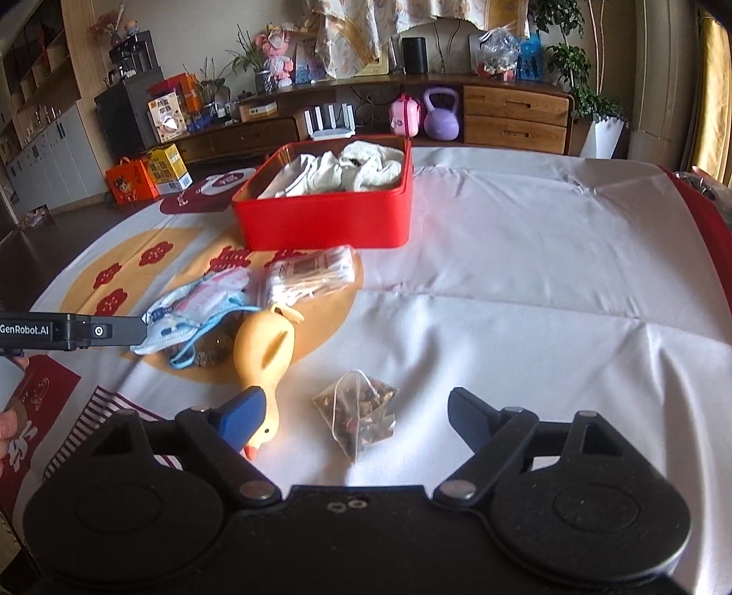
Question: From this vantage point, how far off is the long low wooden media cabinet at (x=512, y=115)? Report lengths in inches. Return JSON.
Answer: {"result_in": 47.6}

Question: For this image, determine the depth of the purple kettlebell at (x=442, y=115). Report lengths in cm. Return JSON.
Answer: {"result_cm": 133.8}

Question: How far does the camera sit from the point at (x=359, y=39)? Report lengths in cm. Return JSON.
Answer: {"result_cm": 130.4}

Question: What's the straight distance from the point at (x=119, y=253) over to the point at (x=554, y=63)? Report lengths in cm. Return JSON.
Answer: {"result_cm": 182.3}

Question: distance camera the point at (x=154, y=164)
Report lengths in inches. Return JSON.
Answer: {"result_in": 68.2}

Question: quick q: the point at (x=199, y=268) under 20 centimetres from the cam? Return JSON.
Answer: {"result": false}

